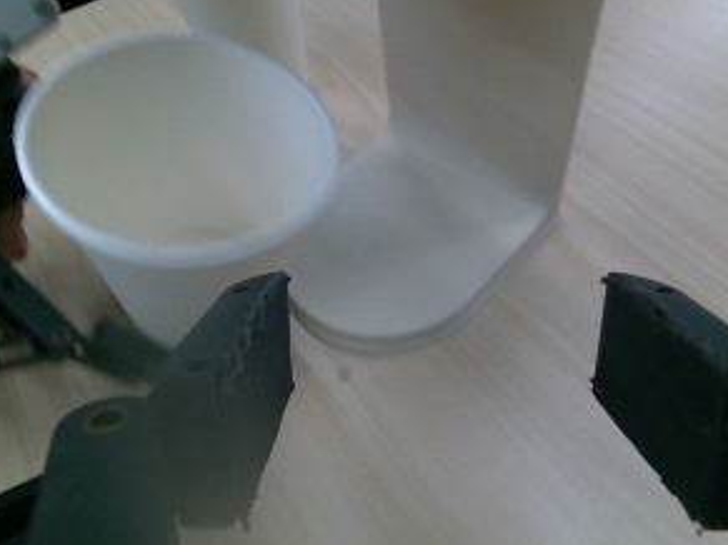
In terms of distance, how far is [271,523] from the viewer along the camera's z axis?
19.3 cm

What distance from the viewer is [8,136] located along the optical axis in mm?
188

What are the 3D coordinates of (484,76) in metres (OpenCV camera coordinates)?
(0.050, -0.082, 0.224)

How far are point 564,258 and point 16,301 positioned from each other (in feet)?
0.704

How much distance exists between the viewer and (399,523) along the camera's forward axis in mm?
187

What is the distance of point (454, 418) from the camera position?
207mm

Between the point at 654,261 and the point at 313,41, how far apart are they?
0.888 feet

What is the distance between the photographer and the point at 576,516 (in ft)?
0.593

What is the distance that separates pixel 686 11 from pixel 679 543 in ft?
1.099

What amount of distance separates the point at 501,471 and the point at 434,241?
10.5 centimetres

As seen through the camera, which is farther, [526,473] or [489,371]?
[489,371]

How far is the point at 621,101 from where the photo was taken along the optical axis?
30.4 cm

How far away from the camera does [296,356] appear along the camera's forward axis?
232 mm

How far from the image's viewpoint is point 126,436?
6.4cm

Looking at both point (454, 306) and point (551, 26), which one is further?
point (454, 306)

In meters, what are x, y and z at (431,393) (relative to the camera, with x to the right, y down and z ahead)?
(0.027, 0.048, 0.214)

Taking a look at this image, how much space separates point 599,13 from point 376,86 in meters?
0.181

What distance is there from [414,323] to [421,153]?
9.6 cm

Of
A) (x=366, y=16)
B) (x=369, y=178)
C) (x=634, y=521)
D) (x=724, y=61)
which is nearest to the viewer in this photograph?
(x=634, y=521)

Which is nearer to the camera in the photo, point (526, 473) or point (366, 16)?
point (526, 473)

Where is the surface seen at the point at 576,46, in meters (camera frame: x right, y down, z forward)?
(0.076, -0.081, 0.191)

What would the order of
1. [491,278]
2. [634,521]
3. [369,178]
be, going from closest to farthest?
[634,521] < [491,278] < [369,178]

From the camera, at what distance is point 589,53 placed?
19.0cm
